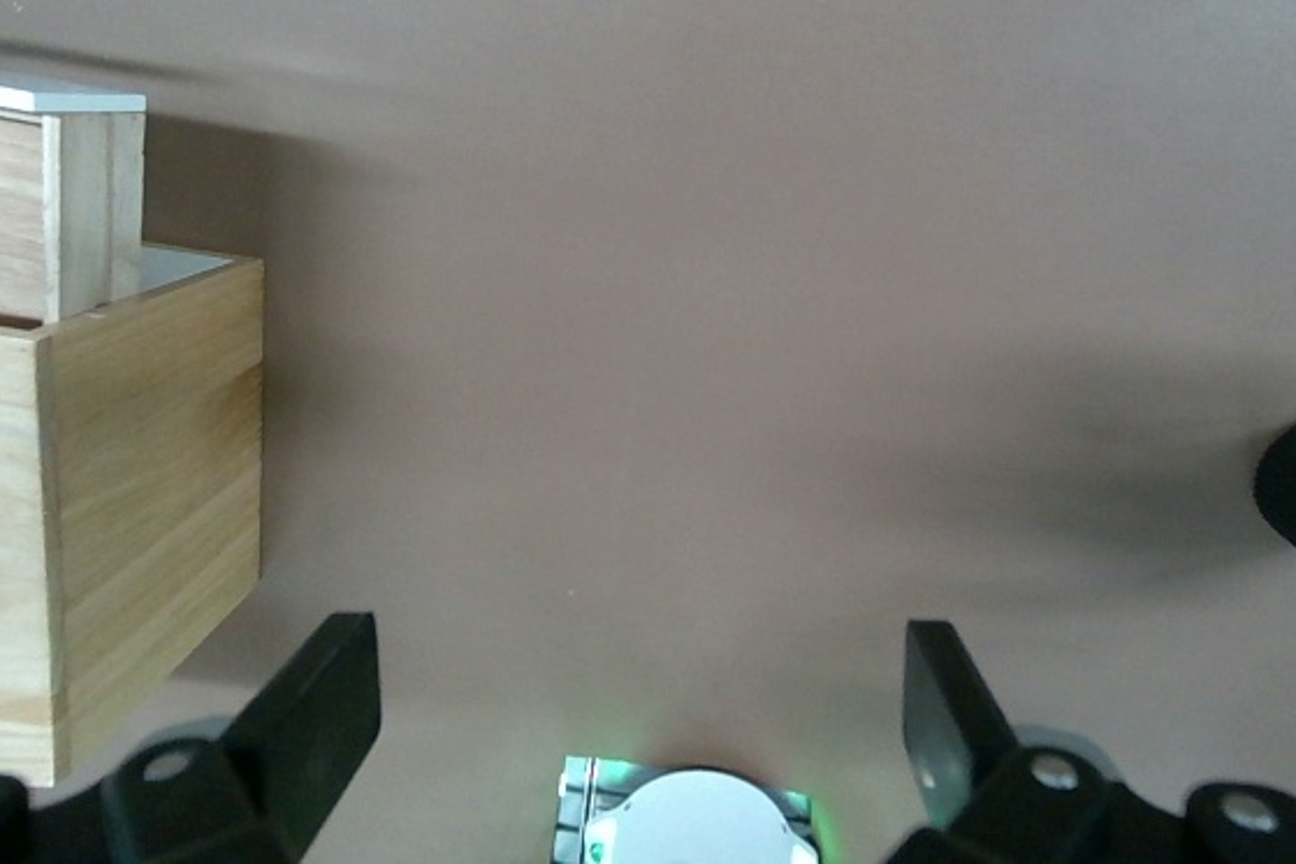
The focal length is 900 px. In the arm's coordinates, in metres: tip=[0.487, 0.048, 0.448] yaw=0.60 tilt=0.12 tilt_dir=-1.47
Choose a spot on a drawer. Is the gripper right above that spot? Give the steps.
Drawer: at (56, 204)
Going straight down, the gripper lands at: (724, 252)
Offset right in the image ≈ -0.319 m
Offset up in the image ≈ 0.054 m
Image right, in the arm's axes = (cos(yaw), sin(yaw)) = (cos(0.60), sin(0.60)) = (0.825, 0.565)
Image up, in the arm's axes = (-sin(yaw), cos(yaw)) = (-0.565, 0.825)
Move = offset right × image right + offset up × image up = -0.319 × (0.825, 0.565) + 0.054 × (-0.565, 0.825) = (-0.294, -0.136) m
Goal = tip + move = (0.487, 0.048) + (-0.294, -0.136) = (0.193, -0.088) m
Length of the move = √((-0.294)² + (-0.136)²) = 0.324 m
Lined up (within 0.02 m)? 0.324 ≥ 0.02, so no
